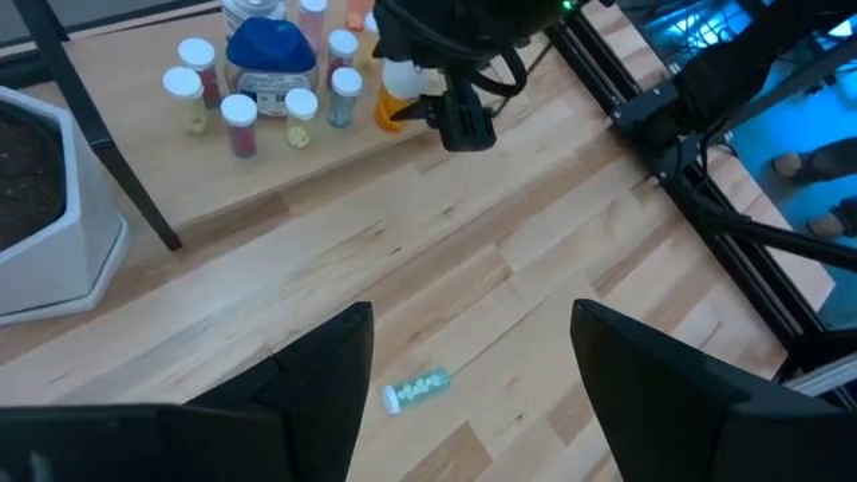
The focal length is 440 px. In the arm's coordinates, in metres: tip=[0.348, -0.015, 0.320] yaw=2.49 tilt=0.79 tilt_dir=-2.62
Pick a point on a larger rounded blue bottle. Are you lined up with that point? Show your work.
Larger rounded blue bottle: pixel (269, 50)
Where the gripper would land if lowered vertically: (315, 385)
Error right in the picture ≈ -0.074 m
Error up in the picture ≈ 0.247 m
Picture right, in the arm's axes = (cos(yaw), sin(yaw)) = (cos(2.49), sin(2.49)) = (-0.795, 0.606)
Picture up, in the arm's axes = (-sin(yaw), cos(yaw)) = (-0.606, -0.795)
Move = error right × picture right + error up × picture up = -0.074 × (-0.795, 0.606) + 0.247 × (-0.606, -0.795) = (-0.091, -0.241) m
Target = tip + move = (0.348, -0.015) + (-0.091, -0.241) = (0.257, -0.256) m
Length of the move = √((-0.091)² + (-0.241)²) = 0.258 m
Lined up (within 0.02 m)? 0.258 ≥ 0.02, so no
